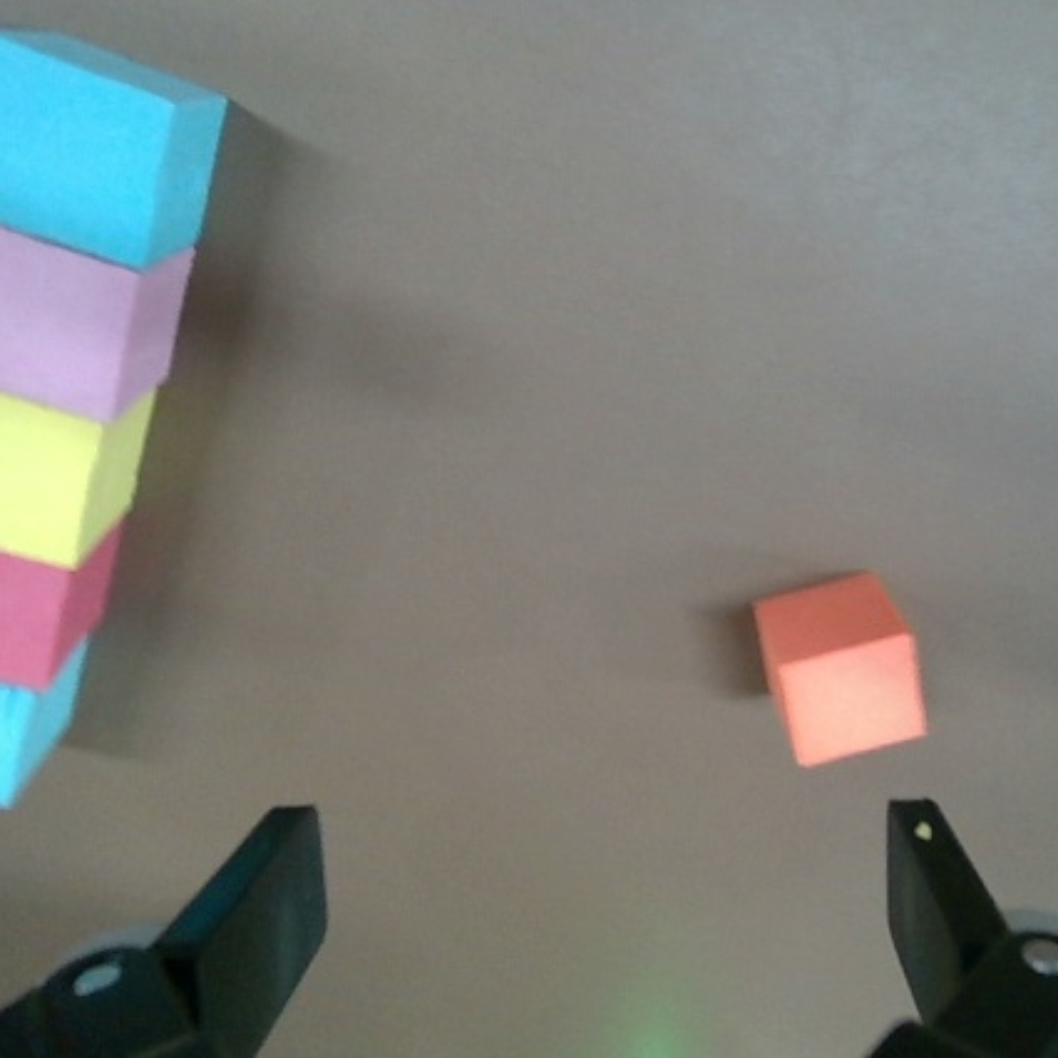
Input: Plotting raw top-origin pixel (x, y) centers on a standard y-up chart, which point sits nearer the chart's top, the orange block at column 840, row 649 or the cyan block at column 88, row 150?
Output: the orange block
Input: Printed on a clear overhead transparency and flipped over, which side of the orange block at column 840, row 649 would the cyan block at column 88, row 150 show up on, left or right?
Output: right
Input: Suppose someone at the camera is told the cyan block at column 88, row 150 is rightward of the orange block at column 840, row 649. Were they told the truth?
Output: no
